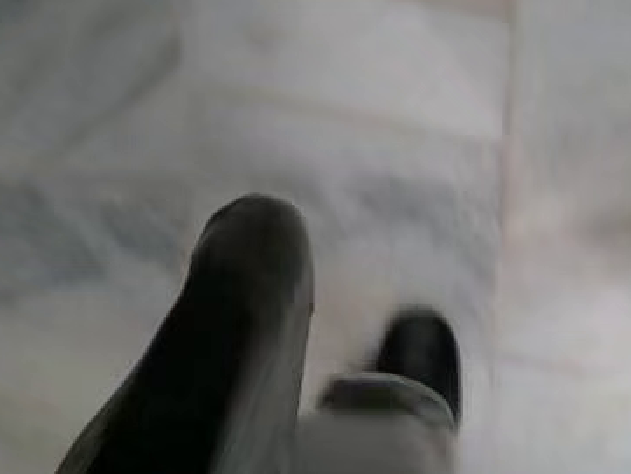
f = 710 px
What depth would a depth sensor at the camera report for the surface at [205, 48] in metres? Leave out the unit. 0.632
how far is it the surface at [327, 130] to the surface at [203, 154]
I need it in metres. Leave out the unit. 0.112
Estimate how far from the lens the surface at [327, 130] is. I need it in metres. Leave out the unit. 0.613
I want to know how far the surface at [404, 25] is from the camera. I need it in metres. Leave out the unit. 0.605
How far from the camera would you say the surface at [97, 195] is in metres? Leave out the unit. 0.644
